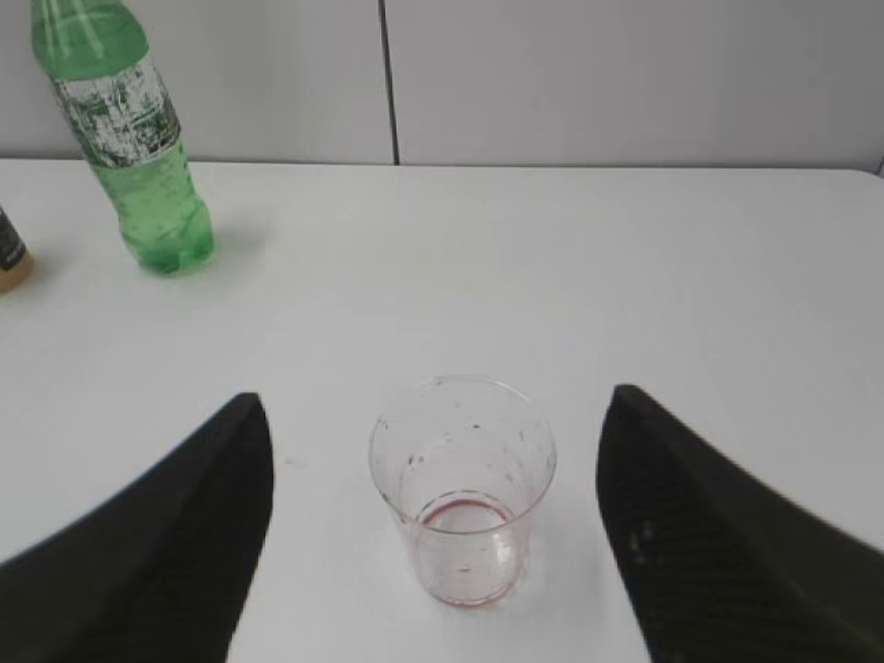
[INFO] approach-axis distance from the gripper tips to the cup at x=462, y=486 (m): 0.18
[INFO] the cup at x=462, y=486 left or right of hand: right
